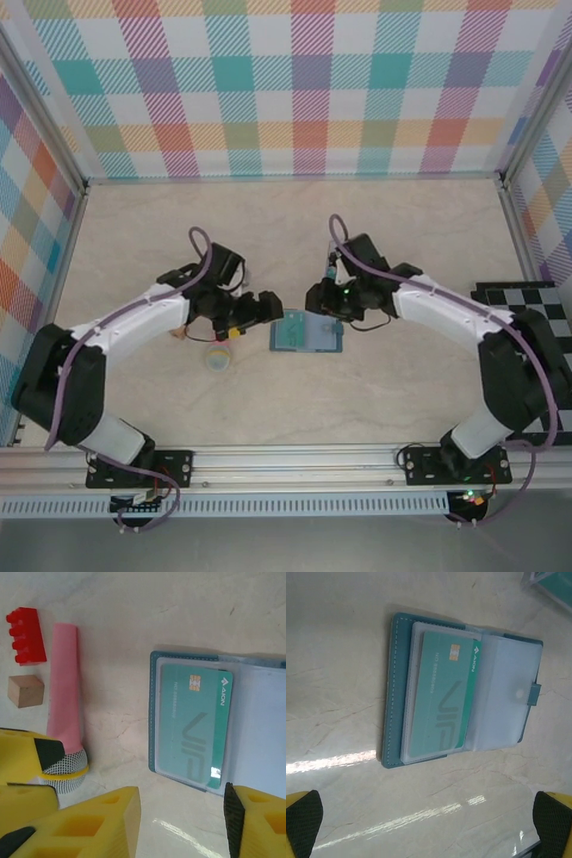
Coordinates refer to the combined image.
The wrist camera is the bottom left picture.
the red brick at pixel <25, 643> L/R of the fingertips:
left
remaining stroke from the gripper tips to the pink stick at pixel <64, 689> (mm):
166
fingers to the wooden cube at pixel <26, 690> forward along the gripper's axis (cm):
21.2
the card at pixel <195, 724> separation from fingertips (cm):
9.3
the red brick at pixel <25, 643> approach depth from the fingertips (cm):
22.7
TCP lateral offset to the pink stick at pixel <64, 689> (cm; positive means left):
11.8
